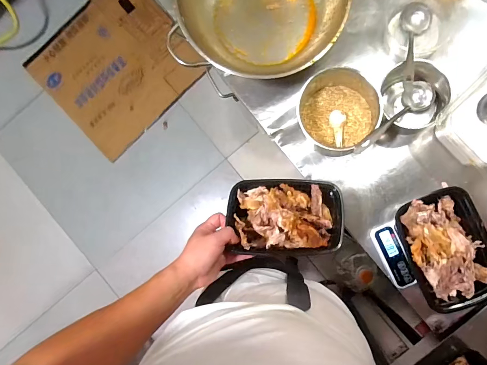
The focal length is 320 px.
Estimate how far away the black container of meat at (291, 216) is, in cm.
58.4
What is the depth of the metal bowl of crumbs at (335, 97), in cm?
63.1
